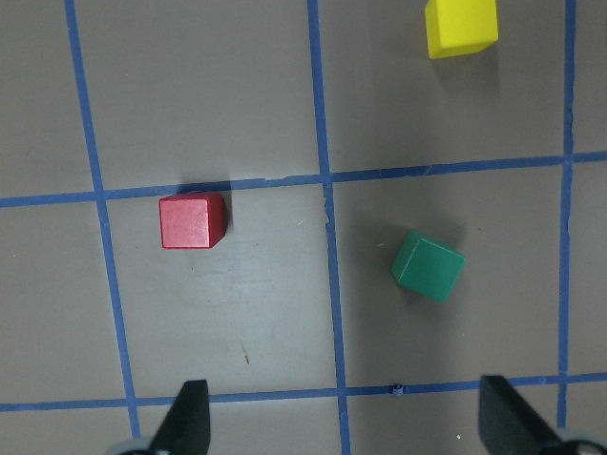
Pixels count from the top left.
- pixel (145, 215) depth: 0.470 m.
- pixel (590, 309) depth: 0.463 m.
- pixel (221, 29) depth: 0.434 m.
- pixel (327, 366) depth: 0.488 m.
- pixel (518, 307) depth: 0.467 m.
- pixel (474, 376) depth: 0.482 m.
